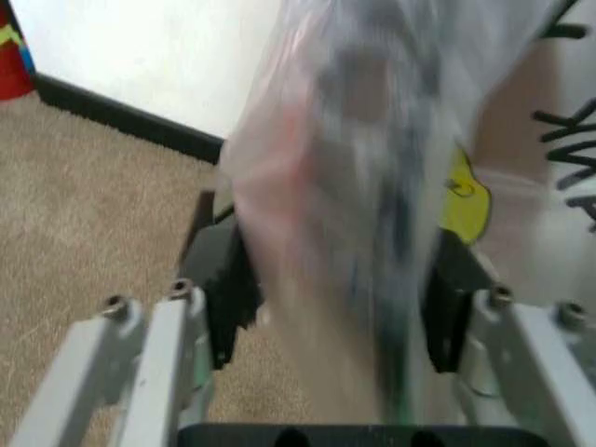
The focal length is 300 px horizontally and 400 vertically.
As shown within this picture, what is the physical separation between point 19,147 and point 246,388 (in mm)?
493

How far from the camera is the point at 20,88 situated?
22.11 inches

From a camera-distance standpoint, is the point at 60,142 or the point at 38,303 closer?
the point at 38,303

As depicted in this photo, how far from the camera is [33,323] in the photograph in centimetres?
38.2

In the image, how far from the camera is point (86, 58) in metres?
0.512

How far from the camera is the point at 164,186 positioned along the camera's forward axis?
0.532 m

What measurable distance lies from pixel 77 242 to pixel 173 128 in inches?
8.33

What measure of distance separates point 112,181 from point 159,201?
8.7cm

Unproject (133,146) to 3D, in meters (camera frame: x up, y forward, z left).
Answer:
(0.113, 0.561, 0.305)

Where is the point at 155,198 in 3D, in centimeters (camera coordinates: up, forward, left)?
(3.6, 51.5, 24.2)

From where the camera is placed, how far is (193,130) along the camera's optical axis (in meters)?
0.551

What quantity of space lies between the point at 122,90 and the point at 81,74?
0.076m

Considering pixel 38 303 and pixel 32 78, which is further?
pixel 32 78

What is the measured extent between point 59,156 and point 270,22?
40.4cm

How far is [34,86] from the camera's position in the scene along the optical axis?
558 mm

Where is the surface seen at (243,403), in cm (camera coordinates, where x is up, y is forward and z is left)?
(-17.8, 40.6, 7.2)

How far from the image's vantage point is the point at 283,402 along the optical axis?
41.7cm

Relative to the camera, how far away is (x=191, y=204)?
1.722ft

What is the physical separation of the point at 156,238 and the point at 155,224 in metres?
0.022

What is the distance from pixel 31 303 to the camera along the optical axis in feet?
1.290
